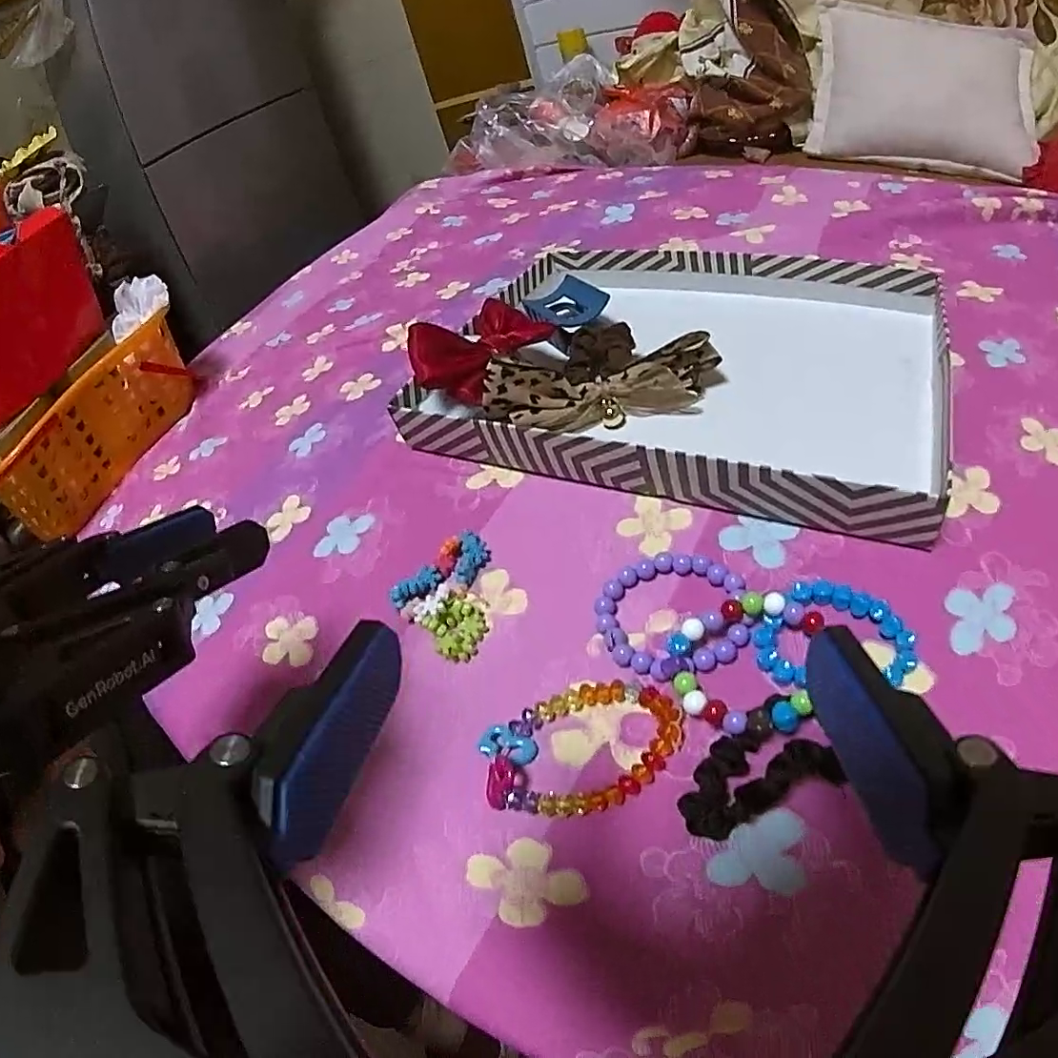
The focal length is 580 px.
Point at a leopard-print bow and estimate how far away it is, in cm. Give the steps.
Location: (663, 380)
Edge pixels: (484, 401), (703, 373)
Span in the image = √((703 − 484)² + (401 − 373)²) = 221 px
True span ≈ 13.4 cm
Distance from the camera = focal length × true span ÷ span in the image = 580 × 13.4 ÷ 221 = 35.2 cm
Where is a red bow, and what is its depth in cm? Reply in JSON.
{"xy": [446, 363], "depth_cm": 34.5}
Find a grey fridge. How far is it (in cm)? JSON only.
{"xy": [182, 88], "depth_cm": 85.6}
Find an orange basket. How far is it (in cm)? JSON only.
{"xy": [134, 393], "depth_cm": 48.3}
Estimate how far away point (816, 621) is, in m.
0.222
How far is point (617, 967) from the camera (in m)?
0.148
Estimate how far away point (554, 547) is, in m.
0.299
